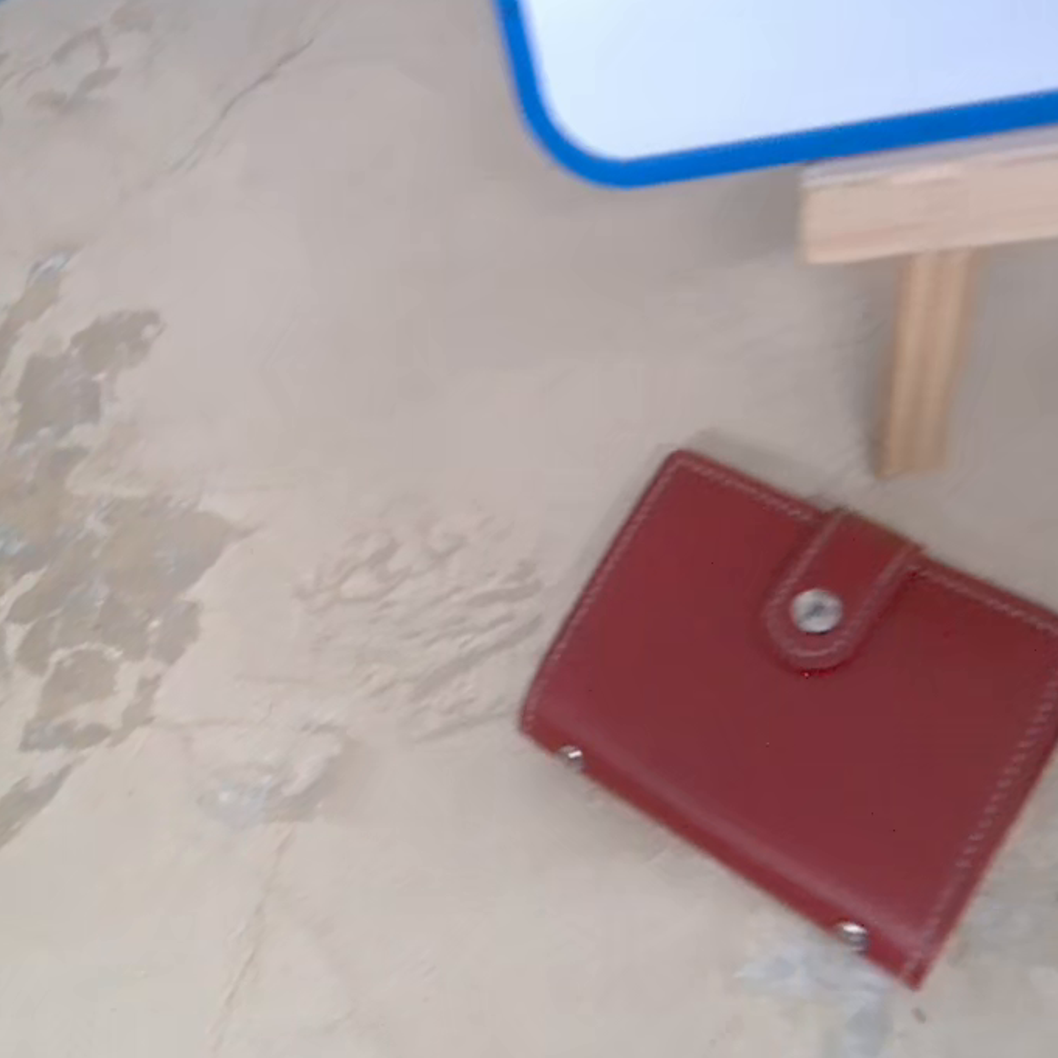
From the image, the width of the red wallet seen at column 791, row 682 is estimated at 4 inches.
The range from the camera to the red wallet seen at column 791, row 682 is 9 inches.
